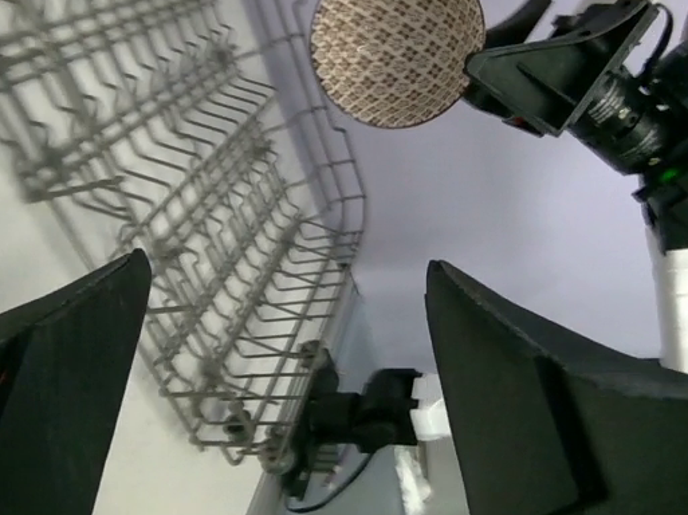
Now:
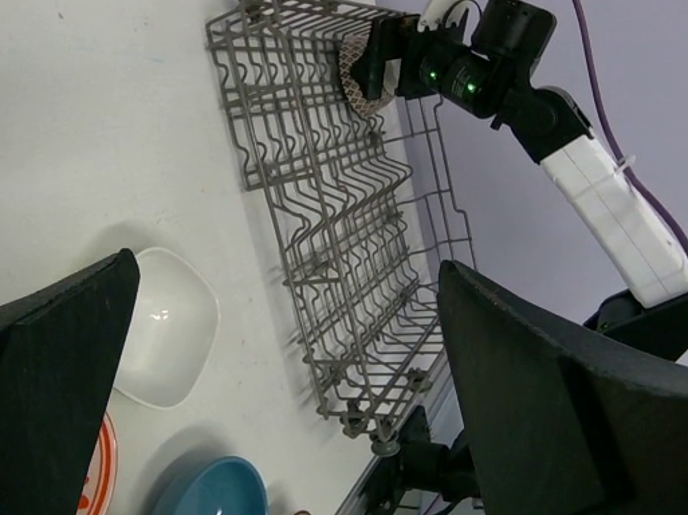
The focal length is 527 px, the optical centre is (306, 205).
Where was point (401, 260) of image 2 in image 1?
[277, 199]
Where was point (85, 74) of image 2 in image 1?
out of view
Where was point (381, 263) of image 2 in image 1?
[252, 213]
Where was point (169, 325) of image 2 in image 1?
out of view
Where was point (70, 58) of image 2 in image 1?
out of view
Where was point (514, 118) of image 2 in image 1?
moved
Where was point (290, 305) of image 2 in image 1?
hidden
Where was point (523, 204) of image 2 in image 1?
hidden
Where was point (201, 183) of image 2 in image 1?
out of view
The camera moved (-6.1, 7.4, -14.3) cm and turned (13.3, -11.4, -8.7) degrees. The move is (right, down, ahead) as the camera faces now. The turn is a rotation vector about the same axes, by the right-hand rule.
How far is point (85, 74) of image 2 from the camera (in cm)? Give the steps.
In image 1: out of view, so can't triangulate
Estimated depth ≈ 38.9 cm
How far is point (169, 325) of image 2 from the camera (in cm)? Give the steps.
In image 1: out of view, so can't triangulate
Estimated depth ≈ 41.2 cm
